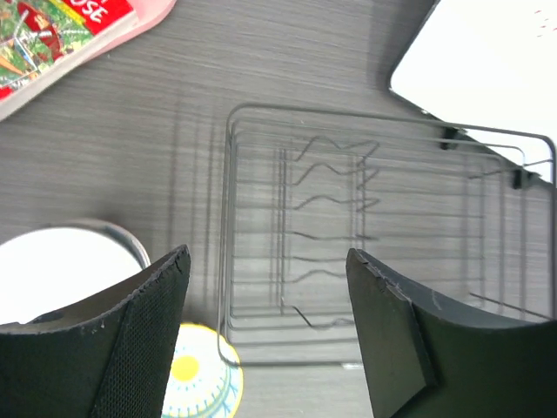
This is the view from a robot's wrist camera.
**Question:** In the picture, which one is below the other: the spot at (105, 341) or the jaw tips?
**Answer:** In the picture, the spot at (105, 341) is below the jaw tips.

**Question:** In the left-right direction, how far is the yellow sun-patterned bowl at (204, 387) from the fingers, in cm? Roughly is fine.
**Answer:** Around 8 centimetres to the left.

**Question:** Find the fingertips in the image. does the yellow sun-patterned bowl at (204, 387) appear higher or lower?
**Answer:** The yellow sun-patterned bowl at (204, 387) is lower in the image.

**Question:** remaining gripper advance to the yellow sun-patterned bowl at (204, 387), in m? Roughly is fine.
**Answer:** Approximately 0.01 metres.

